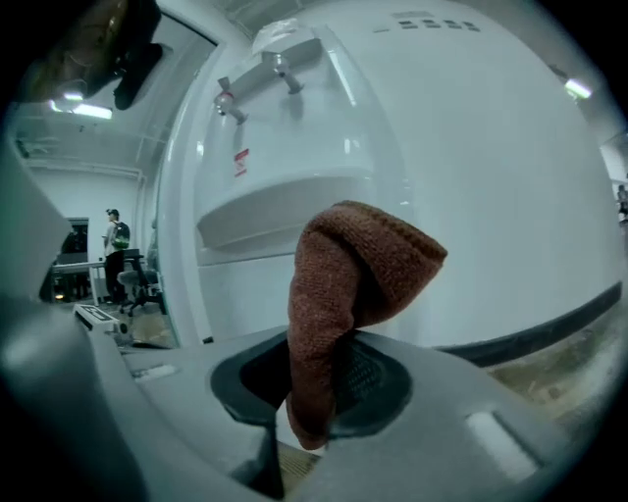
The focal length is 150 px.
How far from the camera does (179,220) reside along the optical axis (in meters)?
0.51

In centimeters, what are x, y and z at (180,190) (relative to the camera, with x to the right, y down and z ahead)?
(-59.6, -27.3, 50.1)

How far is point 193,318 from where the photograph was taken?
50.4cm

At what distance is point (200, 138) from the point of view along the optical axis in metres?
0.54

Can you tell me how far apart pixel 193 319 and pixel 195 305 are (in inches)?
2.42

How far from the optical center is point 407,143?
0.866 feet

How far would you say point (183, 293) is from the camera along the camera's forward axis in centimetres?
48.6

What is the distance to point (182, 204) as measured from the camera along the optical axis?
50.8cm

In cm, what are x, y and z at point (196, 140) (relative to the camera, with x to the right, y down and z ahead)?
(-58.6, -55.8, 52.2)

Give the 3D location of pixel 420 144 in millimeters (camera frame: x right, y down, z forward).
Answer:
(250, -251, 256)

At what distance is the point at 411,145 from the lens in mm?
262

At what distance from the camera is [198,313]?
0.53 m

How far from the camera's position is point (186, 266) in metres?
0.51
